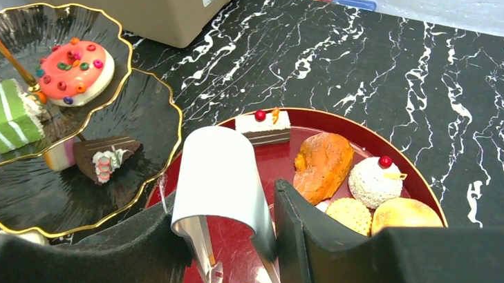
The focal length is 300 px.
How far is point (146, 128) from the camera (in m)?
0.395
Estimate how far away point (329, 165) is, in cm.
32.9
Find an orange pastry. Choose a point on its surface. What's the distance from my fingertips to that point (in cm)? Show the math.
Where the fingertips would meet: pixel (235, 185), depth ≈ 14.9 cm
Orange pastry: pixel (323, 161), depth ≈ 33.2 cm
Ahead = object depth - fingertip depth = 33.2 - 14.9 = 18.3 cm
Right of the fingertips ≈ 8.7 cm
Down from the fingertips ≈ -0.5 cm
Straight-line distance = √(ahead² + right² + down²) = √(18.3² + 8.7² + (-0.5)²) = 20.3 cm
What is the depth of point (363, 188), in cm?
31.2
